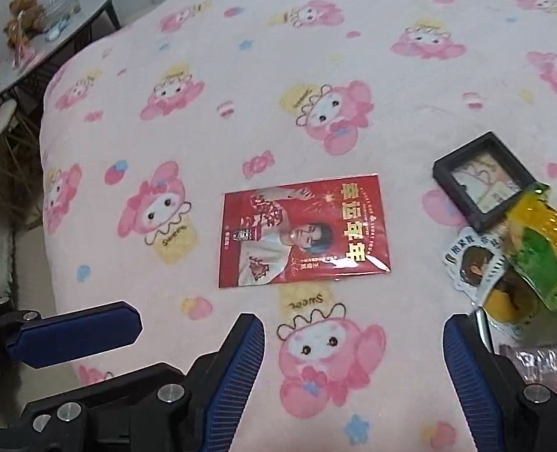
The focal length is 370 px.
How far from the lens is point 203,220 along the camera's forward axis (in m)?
0.326

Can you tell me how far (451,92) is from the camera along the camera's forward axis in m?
0.325

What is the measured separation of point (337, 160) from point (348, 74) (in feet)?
0.375

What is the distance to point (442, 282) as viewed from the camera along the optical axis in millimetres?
254

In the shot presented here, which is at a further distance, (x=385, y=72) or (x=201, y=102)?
(x=201, y=102)

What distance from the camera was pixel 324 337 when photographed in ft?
0.844

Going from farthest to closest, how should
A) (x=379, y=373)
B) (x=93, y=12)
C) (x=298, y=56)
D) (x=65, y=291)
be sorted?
(x=93, y=12), (x=298, y=56), (x=65, y=291), (x=379, y=373)

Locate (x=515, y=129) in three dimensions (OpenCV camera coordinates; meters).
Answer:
(0.221, -0.094, 0.290)

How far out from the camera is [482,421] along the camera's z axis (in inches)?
2.60

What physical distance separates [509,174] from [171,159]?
328mm

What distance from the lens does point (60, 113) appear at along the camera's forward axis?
488 mm

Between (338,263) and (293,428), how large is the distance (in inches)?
5.05

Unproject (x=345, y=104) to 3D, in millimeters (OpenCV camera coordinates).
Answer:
(62, -120, 346)

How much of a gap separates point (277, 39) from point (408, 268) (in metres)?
0.330

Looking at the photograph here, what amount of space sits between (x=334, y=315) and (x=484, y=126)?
22.3cm

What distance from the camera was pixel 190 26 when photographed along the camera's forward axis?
1.681 ft

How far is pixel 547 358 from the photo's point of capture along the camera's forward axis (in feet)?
0.647

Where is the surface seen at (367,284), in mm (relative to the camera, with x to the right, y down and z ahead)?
(66, 44, 269)

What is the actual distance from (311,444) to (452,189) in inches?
8.79

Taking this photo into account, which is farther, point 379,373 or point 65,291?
point 65,291

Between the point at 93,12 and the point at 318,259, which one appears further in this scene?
the point at 93,12

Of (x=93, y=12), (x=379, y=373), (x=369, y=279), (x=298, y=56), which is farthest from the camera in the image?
(x=93, y=12)

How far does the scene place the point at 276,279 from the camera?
28.7 centimetres
